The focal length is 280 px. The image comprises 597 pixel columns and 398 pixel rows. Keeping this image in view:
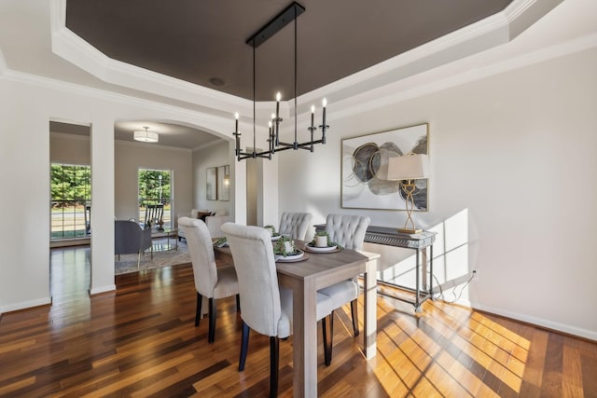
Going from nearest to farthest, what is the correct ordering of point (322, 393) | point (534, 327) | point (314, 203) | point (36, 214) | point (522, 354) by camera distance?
point (322, 393) → point (522, 354) → point (534, 327) → point (36, 214) → point (314, 203)

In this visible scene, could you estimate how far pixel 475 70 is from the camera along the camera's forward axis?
2807 mm

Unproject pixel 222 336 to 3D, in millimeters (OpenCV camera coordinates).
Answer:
(-644, 1169, 2352)

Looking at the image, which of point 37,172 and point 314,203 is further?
point 314,203

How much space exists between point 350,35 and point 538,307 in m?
3.02

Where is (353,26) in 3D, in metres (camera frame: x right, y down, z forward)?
(0.48, -1.53, 2.46)

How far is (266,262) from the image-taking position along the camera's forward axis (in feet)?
5.22

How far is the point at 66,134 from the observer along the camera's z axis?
6582 mm

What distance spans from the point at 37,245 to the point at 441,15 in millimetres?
4582

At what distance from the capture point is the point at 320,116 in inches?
176

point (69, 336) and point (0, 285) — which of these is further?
point (0, 285)

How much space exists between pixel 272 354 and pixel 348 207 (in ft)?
8.59

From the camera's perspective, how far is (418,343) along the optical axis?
2.23 metres

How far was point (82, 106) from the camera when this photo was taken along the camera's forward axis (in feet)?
10.7

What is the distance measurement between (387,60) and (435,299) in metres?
2.73

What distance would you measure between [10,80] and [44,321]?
8.06ft

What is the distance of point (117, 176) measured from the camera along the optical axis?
7383mm

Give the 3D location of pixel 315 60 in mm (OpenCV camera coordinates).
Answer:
(191, -1535, 3066)

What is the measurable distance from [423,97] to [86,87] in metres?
3.93

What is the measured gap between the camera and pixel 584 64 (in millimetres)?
2281

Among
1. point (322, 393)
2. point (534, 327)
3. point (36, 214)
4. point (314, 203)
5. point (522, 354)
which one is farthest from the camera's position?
point (314, 203)

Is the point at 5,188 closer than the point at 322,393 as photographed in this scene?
No

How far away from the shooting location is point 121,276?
13.3 feet
